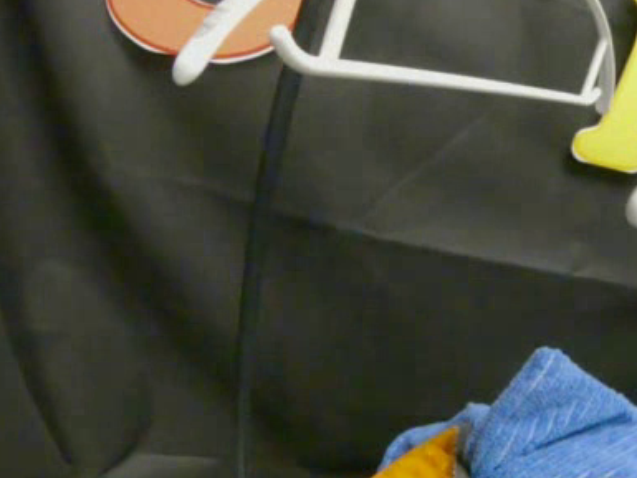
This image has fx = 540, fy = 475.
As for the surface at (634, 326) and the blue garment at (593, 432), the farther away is the surface at (634, 326).
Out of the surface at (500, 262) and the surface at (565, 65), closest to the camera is the surface at (565, 65).
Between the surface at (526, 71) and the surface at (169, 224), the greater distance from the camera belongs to the surface at (169, 224).
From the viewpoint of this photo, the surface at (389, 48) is 51.1 centimeters away.
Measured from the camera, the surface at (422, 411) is 75.5 centimeters away.
